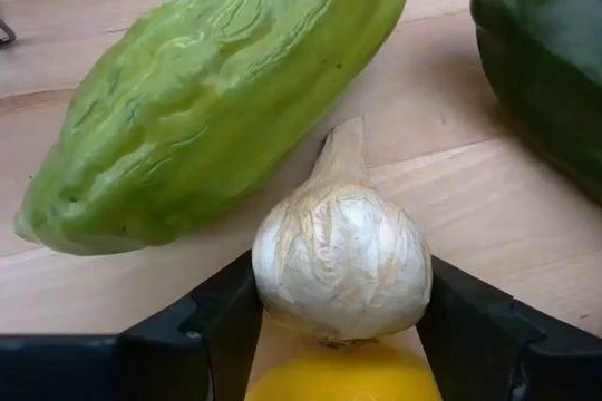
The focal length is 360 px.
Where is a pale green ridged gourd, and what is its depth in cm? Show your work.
Location: (201, 111)
Edge pixels: (121, 39), (272, 170)
Size in the image = √((272 − 121)² + (170 − 39)²) = 200 px
Physical size ≈ 4.7 cm
Depth = focal length × physical size / size in the image = 360 × 4.7 / 200 = 8.5 cm
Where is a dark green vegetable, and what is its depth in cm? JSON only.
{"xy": [569, 90], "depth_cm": 10.1}
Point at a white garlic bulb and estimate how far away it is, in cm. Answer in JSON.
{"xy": [340, 262], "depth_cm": 8.6}
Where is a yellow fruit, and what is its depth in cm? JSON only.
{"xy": [340, 378], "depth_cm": 9.1}
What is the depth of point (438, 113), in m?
0.126
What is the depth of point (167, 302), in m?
0.121
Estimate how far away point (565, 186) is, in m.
0.128
